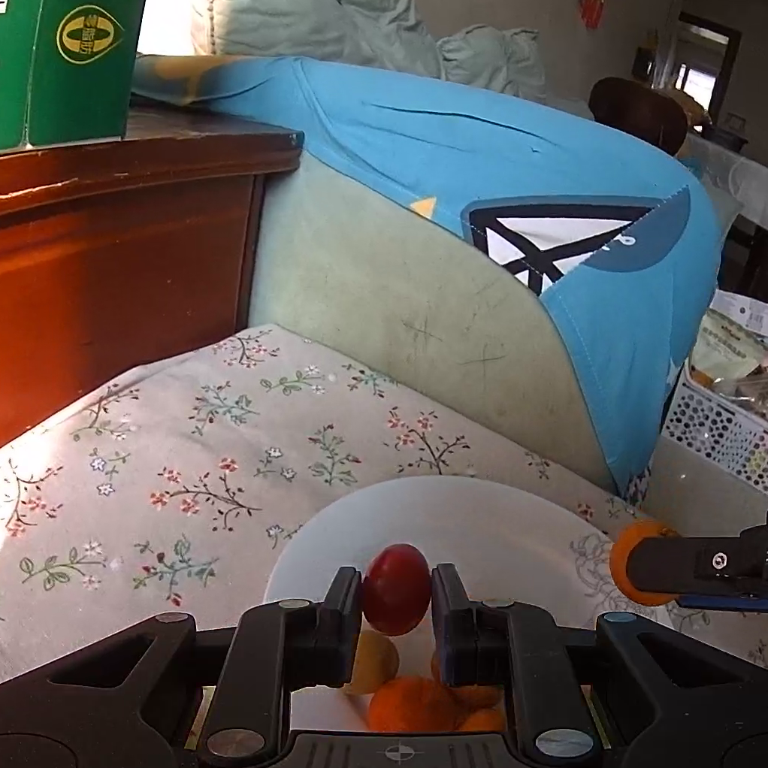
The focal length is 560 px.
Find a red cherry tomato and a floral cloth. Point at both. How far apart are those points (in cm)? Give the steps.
Red cherry tomato: pixel (398, 574), depth ≈ 14.1 cm
Floral cloth: pixel (164, 493), depth ≈ 28.2 cm
Offset across the image ≈ 12.6 cm
Depth offset = 28.2 - 14.1 = 14.1 cm
Total distance = sqrt(offset across the image^2 + depth offset^2) = sqrt(12.6^2 + 14.1^2) = 18.9 cm
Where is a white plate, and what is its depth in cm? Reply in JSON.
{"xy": [511, 543], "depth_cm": 29.9}
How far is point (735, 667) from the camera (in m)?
0.072
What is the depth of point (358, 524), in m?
0.280
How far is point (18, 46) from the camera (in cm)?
15.5
